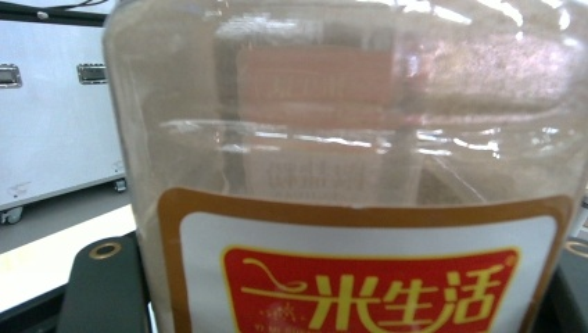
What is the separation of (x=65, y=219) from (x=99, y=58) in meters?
0.859

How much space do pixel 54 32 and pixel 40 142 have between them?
541 mm

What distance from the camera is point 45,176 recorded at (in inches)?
61.79

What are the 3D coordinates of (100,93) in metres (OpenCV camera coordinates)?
(-1.053, -0.401, 1.635)

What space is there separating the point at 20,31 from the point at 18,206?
83.5 centimetres

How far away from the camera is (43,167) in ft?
5.094

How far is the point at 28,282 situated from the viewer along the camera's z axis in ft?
1.458

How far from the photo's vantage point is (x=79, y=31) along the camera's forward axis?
4.908ft

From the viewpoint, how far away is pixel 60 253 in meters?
0.502

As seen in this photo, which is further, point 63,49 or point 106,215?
point 63,49

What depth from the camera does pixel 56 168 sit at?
5.238ft

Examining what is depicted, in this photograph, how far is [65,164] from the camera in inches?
63.91

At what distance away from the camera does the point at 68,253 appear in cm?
50.3

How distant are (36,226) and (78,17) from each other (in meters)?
1.112

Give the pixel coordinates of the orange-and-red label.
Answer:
(361, 276)

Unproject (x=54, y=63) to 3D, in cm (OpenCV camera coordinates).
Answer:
(-115.9, -50.5, 145.2)
